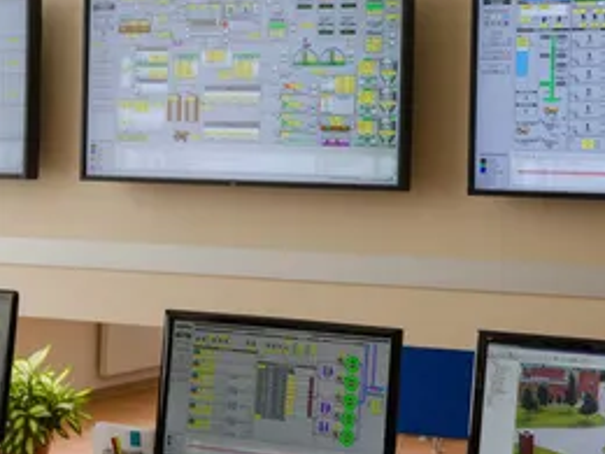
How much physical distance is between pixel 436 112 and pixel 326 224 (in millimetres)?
469

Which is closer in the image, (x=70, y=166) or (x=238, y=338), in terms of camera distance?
(x=238, y=338)

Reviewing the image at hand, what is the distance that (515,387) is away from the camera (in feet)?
9.71

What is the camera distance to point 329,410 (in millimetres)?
3151

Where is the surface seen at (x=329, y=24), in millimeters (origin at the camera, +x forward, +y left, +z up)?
(4285, -77, 582)

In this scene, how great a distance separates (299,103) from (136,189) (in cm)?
64

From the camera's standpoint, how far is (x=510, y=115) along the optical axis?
409 cm

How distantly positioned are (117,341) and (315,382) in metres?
5.56

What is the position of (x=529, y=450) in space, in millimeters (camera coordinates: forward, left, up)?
(2933, -441, -434)

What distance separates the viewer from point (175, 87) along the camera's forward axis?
450 centimetres

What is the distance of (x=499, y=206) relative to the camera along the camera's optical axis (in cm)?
421

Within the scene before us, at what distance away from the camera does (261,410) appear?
10.6 ft

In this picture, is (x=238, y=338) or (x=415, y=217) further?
(x=415, y=217)

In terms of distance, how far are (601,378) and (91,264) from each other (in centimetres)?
220

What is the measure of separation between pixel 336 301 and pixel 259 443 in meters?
1.23

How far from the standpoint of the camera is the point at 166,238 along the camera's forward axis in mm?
4618

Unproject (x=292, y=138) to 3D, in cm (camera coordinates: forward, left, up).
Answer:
(435, 3, 26)

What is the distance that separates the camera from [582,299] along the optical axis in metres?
4.12

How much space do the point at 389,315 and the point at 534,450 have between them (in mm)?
1452

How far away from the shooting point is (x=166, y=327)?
3304 mm

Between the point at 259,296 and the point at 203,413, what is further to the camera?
the point at 259,296
